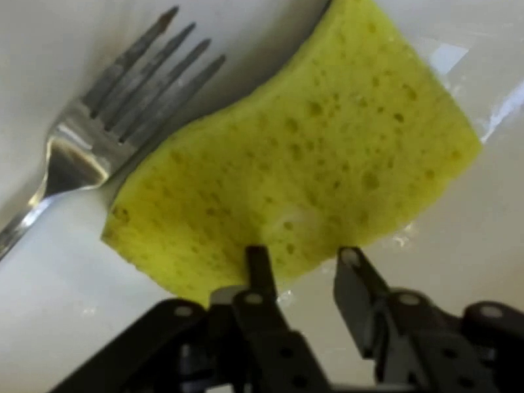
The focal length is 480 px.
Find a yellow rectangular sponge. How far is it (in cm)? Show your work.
Position in the image: (314, 142)
Edges: (164, 288), (425, 63)
Size in pixels = √((425 − 164)² + (288 − 63)²) = 345 px
Real size ≈ 11.3 cm
Depth = focal length × real size / size in pixels = 480 × 11.3 / 345 = 15.7 cm
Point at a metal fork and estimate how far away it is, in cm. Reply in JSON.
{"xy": [74, 163], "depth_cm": 17.0}
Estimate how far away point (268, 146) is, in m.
0.156
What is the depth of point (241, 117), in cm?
15.3
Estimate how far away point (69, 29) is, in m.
0.154
